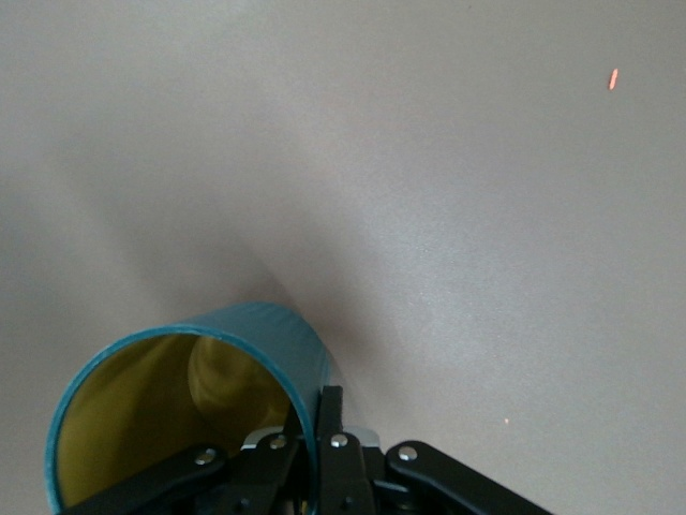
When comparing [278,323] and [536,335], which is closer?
[278,323]

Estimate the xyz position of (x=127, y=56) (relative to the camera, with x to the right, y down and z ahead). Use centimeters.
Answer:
(-12.2, -11.3, 22.9)

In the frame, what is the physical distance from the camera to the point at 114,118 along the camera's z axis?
0.229 metres

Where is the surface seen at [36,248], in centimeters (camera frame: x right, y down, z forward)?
(-17.2, -0.6, 22.9)

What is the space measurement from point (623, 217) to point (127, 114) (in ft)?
0.915

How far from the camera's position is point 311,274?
22.7 cm

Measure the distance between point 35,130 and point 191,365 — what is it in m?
0.159

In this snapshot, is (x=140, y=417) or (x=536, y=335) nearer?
(x=140, y=417)

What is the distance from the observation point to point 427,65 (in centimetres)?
22.6

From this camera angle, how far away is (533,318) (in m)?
0.225

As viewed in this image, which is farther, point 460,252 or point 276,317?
point 460,252

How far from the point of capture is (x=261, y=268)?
0.227 metres

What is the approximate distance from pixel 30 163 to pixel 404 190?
0.684 feet

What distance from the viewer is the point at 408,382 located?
0.740 feet

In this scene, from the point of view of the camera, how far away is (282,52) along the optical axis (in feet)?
0.746

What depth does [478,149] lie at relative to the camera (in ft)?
0.741

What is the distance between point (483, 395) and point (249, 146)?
187 millimetres

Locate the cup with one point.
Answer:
(258, 334)
